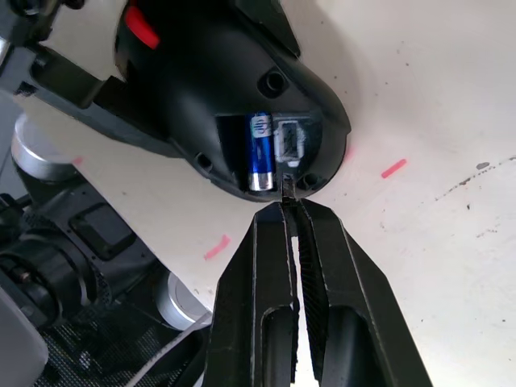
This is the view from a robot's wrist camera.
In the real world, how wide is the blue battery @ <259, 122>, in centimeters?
1.1
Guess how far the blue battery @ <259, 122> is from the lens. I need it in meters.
0.121
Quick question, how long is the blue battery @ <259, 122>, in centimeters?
3.3
